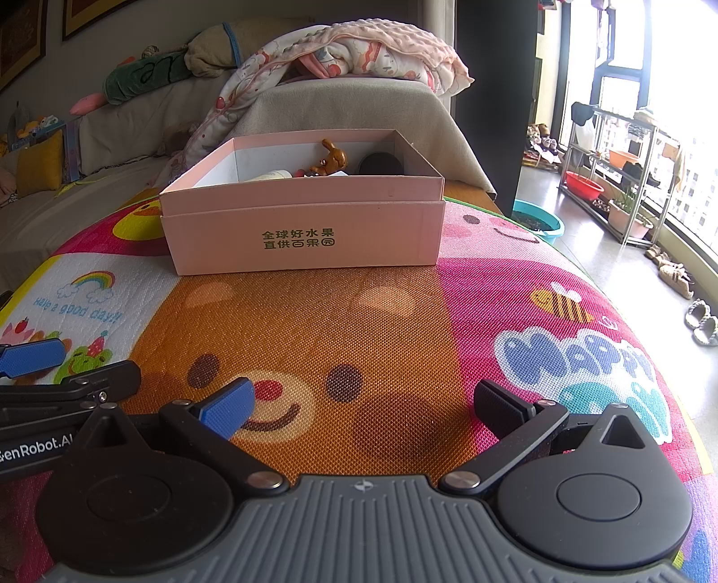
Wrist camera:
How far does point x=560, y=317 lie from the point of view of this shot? Somewhere near 19.8 centimeters.
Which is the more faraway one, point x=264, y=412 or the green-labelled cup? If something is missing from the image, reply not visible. not visible
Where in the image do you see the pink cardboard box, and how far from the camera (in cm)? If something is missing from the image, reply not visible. x=305, y=241, 22.5 centimeters
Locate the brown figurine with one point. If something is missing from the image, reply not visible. x=331, y=158
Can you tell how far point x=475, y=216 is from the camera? I'd estimate 32.0 centimeters.
